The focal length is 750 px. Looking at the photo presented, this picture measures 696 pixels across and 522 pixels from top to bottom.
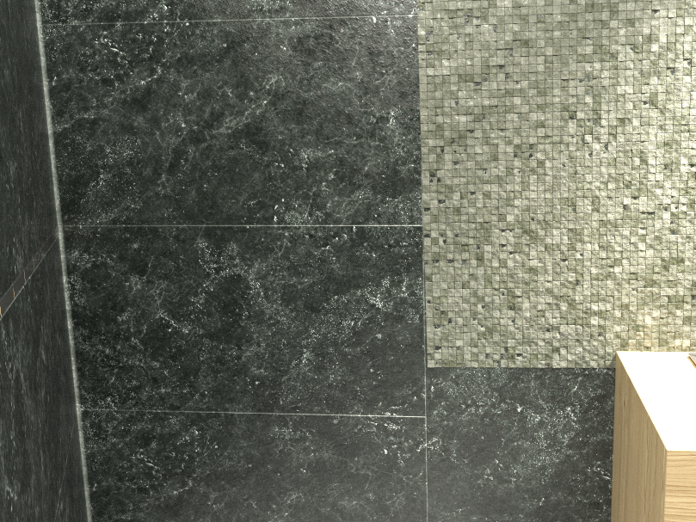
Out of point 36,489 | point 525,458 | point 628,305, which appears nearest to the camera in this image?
point 36,489

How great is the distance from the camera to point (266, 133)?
2077mm

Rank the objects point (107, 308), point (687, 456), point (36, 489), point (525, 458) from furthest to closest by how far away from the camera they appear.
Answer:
point (107, 308) → point (525, 458) → point (36, 489) → point (687, 456)

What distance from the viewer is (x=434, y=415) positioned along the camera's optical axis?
6.97 ft

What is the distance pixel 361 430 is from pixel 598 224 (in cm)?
89

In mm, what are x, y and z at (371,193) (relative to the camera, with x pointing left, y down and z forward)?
(-65, -185, 2048)

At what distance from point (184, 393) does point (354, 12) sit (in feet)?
3.88

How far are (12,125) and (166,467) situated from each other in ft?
3.86

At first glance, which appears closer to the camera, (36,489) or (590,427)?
(36,489)

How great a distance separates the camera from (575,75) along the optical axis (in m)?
1.88

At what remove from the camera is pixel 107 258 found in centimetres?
223

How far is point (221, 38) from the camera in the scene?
2.05m

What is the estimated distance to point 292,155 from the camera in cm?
207

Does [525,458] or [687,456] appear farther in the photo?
[525,458]

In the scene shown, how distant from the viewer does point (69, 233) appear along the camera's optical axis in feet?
7.35

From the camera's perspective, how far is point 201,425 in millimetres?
2269

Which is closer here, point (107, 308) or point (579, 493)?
point (579, 493)

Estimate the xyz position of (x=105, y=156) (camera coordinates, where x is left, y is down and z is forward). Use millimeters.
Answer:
(669, -292, 2180)

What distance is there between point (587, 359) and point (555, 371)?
9 cm

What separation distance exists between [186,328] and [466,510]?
965mm

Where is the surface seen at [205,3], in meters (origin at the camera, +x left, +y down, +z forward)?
(0.37, -0.68, 2.05)

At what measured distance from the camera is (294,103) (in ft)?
6.71

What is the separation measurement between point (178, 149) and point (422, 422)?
40.3 inches
